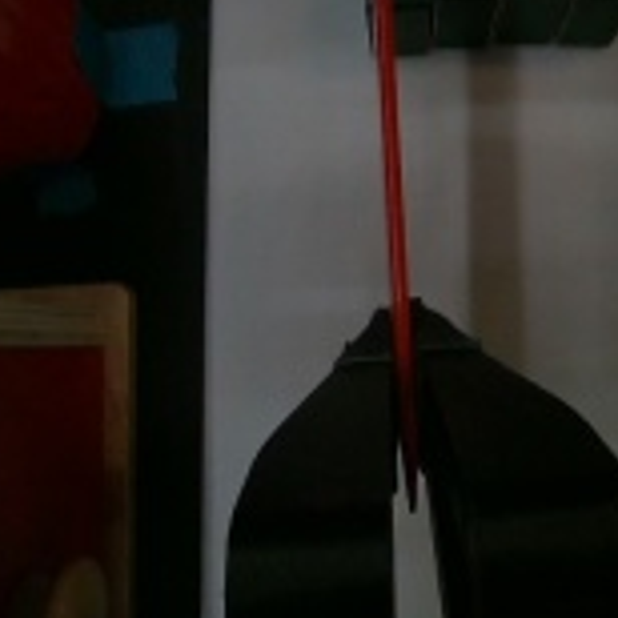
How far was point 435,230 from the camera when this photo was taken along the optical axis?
222 millimetres

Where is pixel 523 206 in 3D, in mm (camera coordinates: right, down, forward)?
(77, -27, 217)

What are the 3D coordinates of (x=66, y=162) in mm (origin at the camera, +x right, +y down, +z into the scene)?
(-88, -41, 240)

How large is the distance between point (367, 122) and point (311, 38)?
33 mm

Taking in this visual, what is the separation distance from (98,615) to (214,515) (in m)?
0.05

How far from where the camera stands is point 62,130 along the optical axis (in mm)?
217

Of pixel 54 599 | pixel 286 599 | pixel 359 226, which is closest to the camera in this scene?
pixel 286 599

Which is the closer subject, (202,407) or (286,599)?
(286,599)

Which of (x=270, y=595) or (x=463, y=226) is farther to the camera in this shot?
(x=463, y=226)

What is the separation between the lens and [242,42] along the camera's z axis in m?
0.24

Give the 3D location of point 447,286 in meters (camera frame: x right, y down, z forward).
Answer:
(0.049, -0.006, 0.221)

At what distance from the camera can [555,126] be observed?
0.21m

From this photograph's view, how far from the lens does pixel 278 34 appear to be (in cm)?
23.4

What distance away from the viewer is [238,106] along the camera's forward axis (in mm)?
236

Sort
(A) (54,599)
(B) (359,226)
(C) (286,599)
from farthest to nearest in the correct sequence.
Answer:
(B) (359,226)
(A) (54,599)
(C) (286,599)

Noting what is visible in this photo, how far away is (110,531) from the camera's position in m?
0.23

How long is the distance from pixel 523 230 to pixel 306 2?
10.3 centimetres

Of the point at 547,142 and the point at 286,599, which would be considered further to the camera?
the point at 547,142

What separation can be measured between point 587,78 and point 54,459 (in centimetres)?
20.1

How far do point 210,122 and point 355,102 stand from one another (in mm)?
54

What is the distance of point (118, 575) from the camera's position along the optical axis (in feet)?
0.75

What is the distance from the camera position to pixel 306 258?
23.0 cm

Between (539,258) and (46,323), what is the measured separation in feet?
0.53
